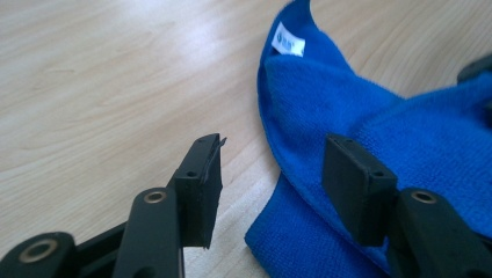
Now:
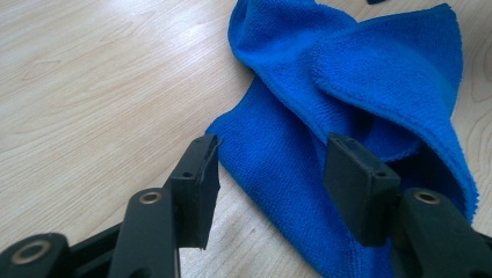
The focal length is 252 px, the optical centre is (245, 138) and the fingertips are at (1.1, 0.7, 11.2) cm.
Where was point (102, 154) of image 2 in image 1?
[115, 179]
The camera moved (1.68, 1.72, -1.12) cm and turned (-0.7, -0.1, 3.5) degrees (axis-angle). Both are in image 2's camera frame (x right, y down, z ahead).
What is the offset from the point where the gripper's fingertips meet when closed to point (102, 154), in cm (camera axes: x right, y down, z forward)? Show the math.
Match in image 1: (115, 179)
Lens distortion: small
Without the rotation = (115, 179) rotated by (0.7, 0.1, -3.5) degrees = (118, 184)
Parallax in y = 184 − 154 = 30 px
Pixels from centre = 184 − 138 = 46 px
Depth = (focal length × move down − pixels from centre × move ahead) ÷ parallax = (252 × 1.72 − 46 × (-1.12)) ÷ 30 = (433.44 − (-51.52)) ÷ 30 = 484.96 ÷ 30 = 16.2 cm
Right of the camera = (x − centre x) × depth ÷ focal length = (102 − 245) × 16.2 ÷ 252 = -9.2 cm
Down from the camera = (y − centre y) × depth ÷ focal length = (154 − 138) × 16.2 ÷ 252 = 1.0 cm
Offset = (right, down, depth) − fingertips = (-9.2, 1.0, 16.2) − (1.1, 0.7, 11.2) = (-10.3, 0.3, 5.0) cm
Between the fingers? no
